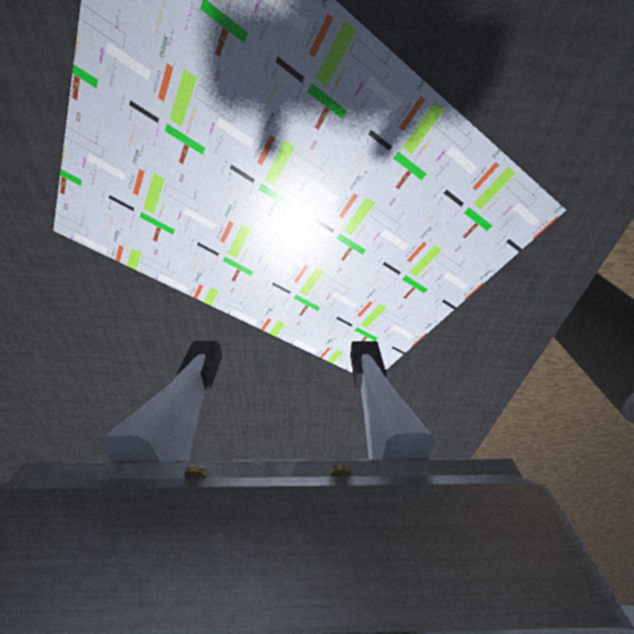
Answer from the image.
Prompt: Depth estimate for point x=275, y=216, please. Answer in m.
Response: 0.22

Prompt: Let me know the depth of point x=214, y=154. Answer in m.
Response: 0.20

Prompt: State how much farther from the camera point x=431, y=233 is than point x=250, y=117. Answer in m.
Response: 0.04

Prompt: Find the depth of point x=34, y=328. Answer in m.
Response: 0.29

Prompt: Tell me the distance from the camera to point x=337, y=155. Answer in m.
Response: 0.20

Prompt: Let me know the depth of point x=555, y=397. Answer in m.
Response: 1.42

Prompt: How distant is point x=275, y=216 from point x=214, y=154, in m?
Response: 0.05

